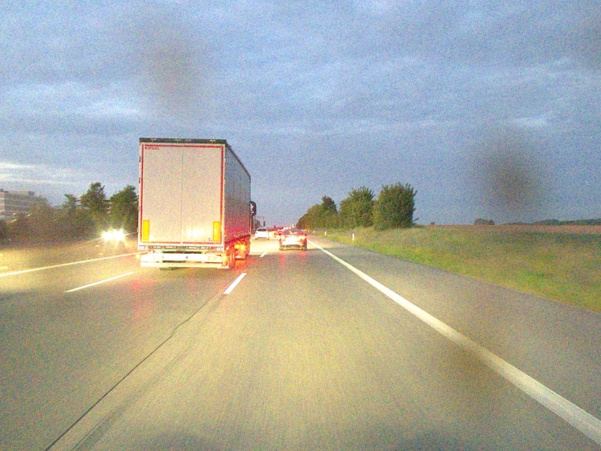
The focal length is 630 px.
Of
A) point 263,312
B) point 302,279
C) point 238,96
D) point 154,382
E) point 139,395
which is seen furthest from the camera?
point 302,279

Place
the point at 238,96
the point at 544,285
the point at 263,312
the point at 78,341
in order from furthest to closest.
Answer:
the point at 238,96 > the point at 544,285 > the point at 263,312 > the point at 78,341

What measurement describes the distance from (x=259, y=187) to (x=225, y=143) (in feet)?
5.36

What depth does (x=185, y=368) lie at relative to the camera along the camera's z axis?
22.6 feet

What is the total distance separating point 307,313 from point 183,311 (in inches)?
89.0

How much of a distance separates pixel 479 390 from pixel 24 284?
13.7 m

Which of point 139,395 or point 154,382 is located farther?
point 154,382

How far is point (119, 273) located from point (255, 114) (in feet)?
22.0

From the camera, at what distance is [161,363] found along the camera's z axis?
7.19 meters

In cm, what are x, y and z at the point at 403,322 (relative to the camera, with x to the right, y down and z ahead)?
(170, 152, 1045)

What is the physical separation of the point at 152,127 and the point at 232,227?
502cm

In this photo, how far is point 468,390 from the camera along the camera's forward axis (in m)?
6.16

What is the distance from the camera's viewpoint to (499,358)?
746 cm

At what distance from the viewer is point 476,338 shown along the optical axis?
8814 mm

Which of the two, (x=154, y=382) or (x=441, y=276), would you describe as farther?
(x=441, y=276)

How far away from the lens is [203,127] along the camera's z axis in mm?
17380

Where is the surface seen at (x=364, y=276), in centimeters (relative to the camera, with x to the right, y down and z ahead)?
(201, 152, 2000)

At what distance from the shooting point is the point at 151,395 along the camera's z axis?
5.83 metres

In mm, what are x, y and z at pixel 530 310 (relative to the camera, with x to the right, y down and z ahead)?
(4350, 1531, 11903)

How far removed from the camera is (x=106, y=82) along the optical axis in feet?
55.6

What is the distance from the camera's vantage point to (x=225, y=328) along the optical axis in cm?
962

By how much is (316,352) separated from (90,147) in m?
11.3
